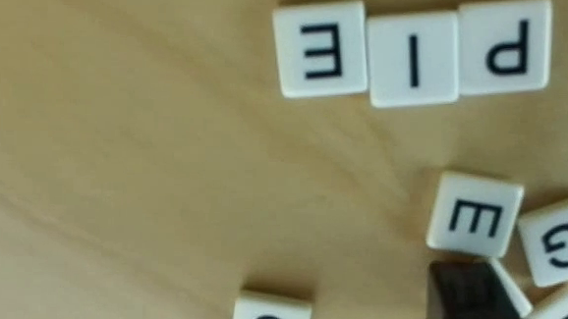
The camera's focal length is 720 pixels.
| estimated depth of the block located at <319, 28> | 5.8 inches. |
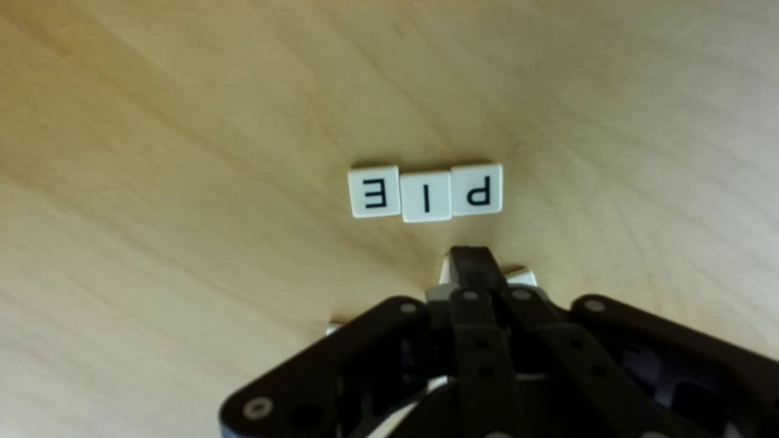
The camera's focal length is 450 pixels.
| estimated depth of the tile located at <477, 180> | 6.4 inches. |
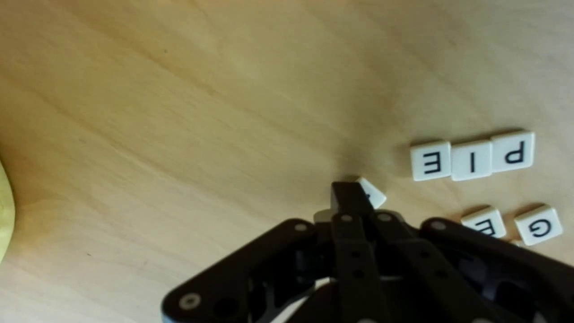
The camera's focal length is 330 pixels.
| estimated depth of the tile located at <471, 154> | 6.3 inches. |
